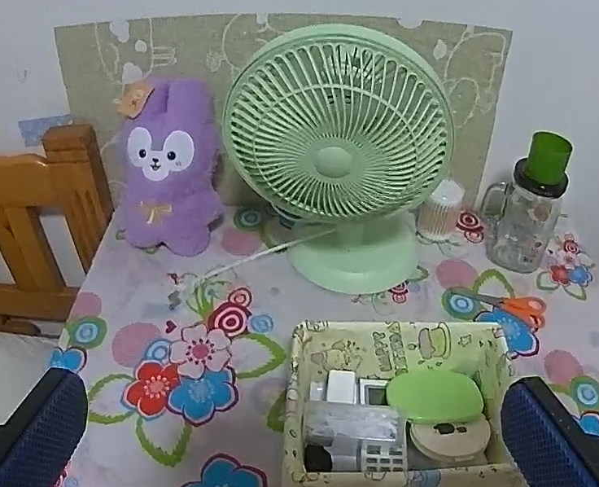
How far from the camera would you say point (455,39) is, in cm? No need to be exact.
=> Somewhere near 57 centimetres.
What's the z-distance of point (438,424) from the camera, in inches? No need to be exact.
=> It's about 16 inches away.
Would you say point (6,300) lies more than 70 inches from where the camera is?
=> no
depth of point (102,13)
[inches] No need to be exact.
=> 21 inches.
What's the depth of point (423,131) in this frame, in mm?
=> Its depth is about 419 millimetres.
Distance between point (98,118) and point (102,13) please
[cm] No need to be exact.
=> Close to 15 centimetres.
